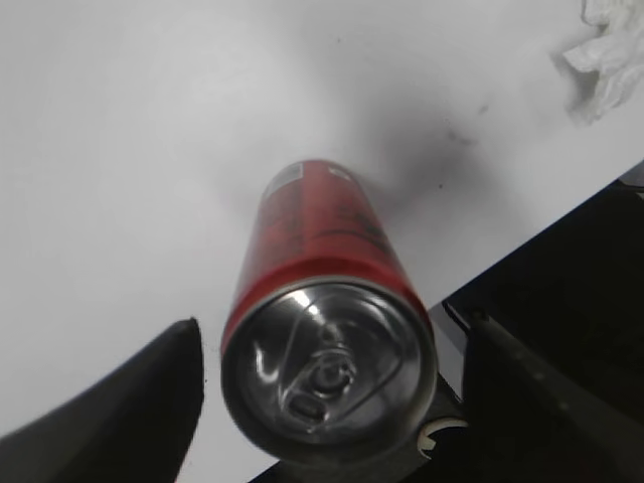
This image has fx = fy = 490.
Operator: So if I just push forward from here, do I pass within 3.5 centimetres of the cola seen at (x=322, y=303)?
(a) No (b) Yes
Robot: (b) Yes
